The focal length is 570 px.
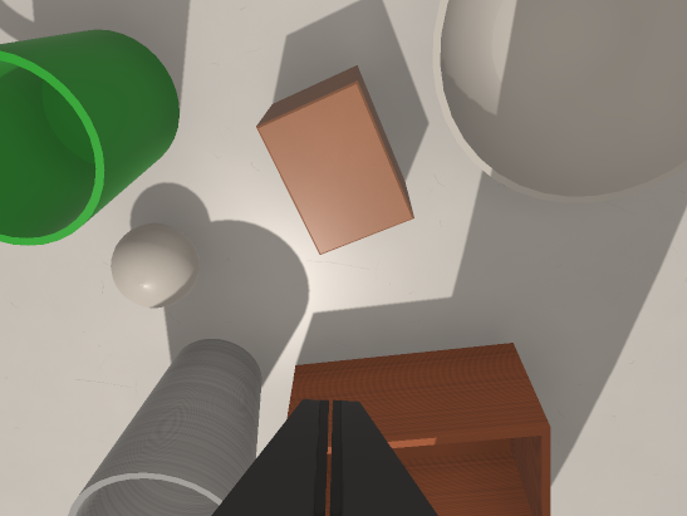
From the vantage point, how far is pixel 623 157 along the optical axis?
0.256 m

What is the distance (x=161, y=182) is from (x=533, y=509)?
260 mm

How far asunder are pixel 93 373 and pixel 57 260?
76mm

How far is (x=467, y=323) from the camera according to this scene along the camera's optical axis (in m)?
0.322

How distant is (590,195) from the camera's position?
0.811 feet

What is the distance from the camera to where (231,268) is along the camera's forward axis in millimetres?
310

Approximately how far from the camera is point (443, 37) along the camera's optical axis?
22.7cm

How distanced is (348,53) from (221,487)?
19.7cm

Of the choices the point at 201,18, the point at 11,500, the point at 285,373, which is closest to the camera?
the point at 201,18

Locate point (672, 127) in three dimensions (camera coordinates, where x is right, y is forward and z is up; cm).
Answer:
(14.1, 25.0, 5.6)

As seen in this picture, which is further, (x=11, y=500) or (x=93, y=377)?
(x=11, y=500)

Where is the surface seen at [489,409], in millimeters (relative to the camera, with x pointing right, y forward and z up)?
(70, 280, -74)

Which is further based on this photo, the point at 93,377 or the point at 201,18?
the point at 93,377

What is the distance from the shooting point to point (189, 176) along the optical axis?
0.945 feet

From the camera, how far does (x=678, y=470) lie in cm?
36.4

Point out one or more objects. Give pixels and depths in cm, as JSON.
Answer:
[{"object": "block", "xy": [337, 161], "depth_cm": 23.1}, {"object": "cup", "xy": [176, 446], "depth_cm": 24.0}, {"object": "mug", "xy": [33, 137], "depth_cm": 25.8}, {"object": "bin", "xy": [452, 408], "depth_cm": 28.5}]

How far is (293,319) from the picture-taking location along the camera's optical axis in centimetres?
32.3
